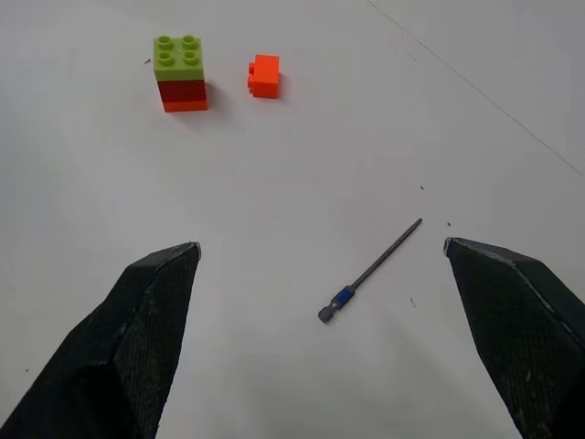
Let me know the depth of the spot at (366, 315).
A) 132 mm
B) 211 mm
C) 336 mm
Answer: B
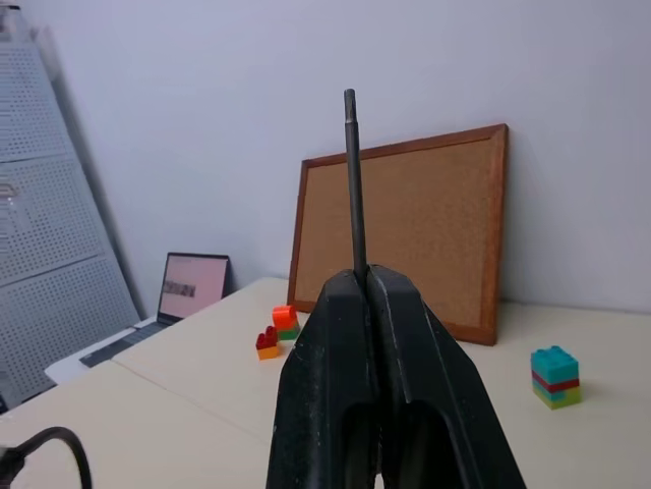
Let me know the depth of the spot at (236, 263).
A) 703 mm
B) 415 mm
C) 1192 mm
D) 2021 mm
Answer: C
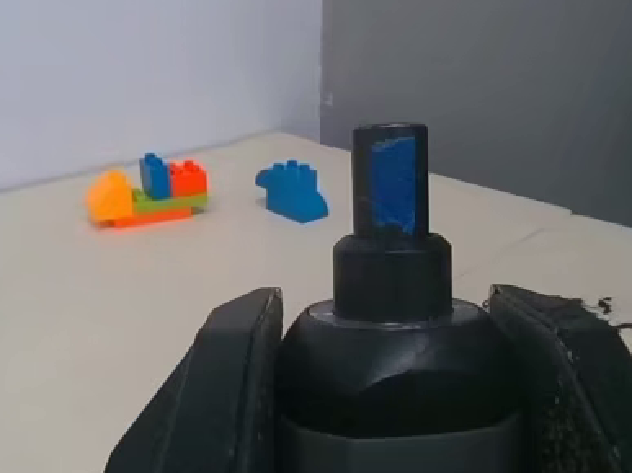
Let me know the depth of the spot at (438, 312).
A) 44 mm
B) 161 mm
C) 84 mm
Answer: C
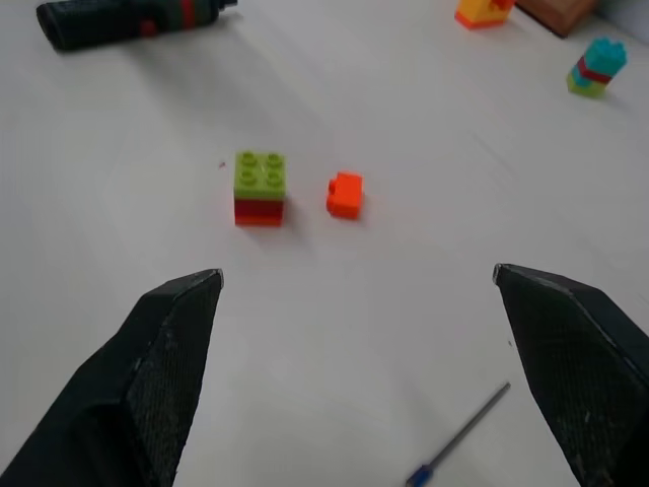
Let me know the depth of the spot at (541, 298).
A) 41 mm
B) 83 mm
Answer: B
